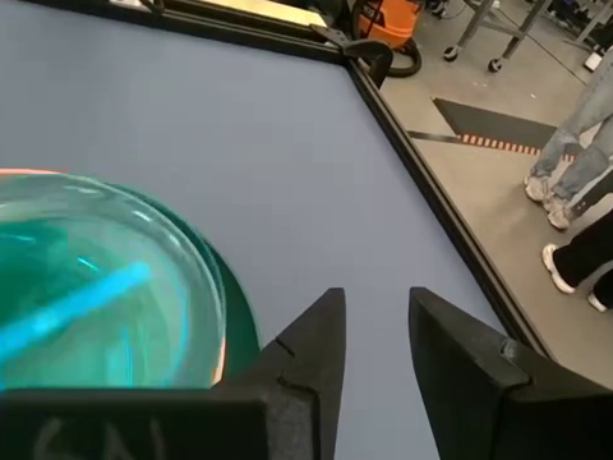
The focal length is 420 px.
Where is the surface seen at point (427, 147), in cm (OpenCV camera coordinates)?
(68.8, -46.7, 230.7)

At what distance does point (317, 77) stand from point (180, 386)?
0.50 m

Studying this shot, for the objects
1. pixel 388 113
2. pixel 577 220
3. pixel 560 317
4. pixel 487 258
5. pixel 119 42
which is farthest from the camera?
pixel 577 220

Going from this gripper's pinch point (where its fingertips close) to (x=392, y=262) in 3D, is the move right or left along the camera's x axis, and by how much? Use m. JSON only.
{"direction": "right", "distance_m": 0.065}

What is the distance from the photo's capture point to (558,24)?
5281 millimetres

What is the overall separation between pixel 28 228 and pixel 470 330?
9.15 inches

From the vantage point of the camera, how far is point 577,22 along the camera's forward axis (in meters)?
5.07

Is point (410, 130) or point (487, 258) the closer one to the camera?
point (487, 258)

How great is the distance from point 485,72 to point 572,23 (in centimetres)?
284.8

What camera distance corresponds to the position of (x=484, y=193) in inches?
86.49

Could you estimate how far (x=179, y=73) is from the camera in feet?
1.60

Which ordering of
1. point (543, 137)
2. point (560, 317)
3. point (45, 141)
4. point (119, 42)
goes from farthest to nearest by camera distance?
point (543, 137)
point (560, 317)
point (119, 42)
point (45, 141)

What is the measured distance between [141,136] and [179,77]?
0.12 m

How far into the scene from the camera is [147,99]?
0.44 meters

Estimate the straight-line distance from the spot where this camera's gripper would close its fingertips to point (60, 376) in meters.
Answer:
0.17

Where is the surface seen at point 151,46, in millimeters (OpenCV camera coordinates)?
(-184, -219, 507)

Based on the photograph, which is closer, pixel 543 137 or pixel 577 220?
pixel 577 220

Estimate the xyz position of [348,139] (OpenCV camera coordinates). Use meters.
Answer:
(0.053, -0.112, 0.516)

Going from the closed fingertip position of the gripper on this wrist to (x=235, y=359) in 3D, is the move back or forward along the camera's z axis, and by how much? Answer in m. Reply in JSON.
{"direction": "forward", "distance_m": 0.137}

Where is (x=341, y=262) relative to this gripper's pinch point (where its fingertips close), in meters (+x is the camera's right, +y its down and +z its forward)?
(0.014, 0.010, 0.267)

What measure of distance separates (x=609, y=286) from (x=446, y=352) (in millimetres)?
2302

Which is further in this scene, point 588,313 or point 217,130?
point 588,313

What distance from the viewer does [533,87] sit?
143.25 inches

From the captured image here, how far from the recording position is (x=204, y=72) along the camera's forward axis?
50.8 cm

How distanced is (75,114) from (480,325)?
1.363ft

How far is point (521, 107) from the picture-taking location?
320.7 cm

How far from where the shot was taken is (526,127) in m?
2.98
